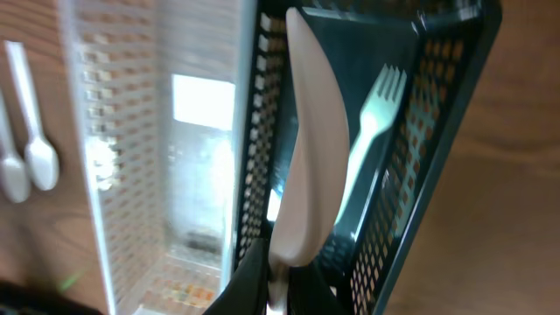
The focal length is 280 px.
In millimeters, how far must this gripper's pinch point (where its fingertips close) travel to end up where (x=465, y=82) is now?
134

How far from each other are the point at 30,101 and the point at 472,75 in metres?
0.424

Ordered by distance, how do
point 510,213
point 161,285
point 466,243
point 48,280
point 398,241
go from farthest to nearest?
point 48,280 → point 161,285 → point 466,243 → point 510,213 → point 398,241

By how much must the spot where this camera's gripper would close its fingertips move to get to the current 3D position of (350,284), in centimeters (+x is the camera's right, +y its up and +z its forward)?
(7.6, -9.8, 19.8)

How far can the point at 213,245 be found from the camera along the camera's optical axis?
343 millimetres

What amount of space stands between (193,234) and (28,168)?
0.237 m

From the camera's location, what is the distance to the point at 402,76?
229mm

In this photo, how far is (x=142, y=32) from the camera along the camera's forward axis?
0.751ft

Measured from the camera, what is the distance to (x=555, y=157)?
0.759 feet

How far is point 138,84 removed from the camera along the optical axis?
24.1 cm

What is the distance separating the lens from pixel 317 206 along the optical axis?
0.076 meters

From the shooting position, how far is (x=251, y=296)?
0.063 m

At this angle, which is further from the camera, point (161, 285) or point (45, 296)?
point (45, 296)

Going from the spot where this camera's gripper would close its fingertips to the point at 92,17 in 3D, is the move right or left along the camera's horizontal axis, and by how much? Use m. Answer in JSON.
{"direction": "left", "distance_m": 0.123}

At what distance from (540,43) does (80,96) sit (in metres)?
0.330

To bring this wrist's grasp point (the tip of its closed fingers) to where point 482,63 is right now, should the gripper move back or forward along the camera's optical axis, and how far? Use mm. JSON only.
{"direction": "forward", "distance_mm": 47}

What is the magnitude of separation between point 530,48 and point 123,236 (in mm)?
380

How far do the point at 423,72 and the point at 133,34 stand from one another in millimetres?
222

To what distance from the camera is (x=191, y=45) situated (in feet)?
0.840

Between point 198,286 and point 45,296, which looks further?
point 45,296

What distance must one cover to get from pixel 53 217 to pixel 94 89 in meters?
0.294

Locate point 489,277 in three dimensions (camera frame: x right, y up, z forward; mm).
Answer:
(216, -124, 285)

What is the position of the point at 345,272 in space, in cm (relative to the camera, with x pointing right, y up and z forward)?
(7.4, -12.8, 31.1)

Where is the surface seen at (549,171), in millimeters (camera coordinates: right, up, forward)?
(228, -12, 236)

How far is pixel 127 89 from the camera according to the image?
23.1 cm

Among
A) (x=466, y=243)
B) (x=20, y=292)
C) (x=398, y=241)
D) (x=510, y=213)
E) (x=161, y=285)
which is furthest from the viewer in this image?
(x=20, y=292)
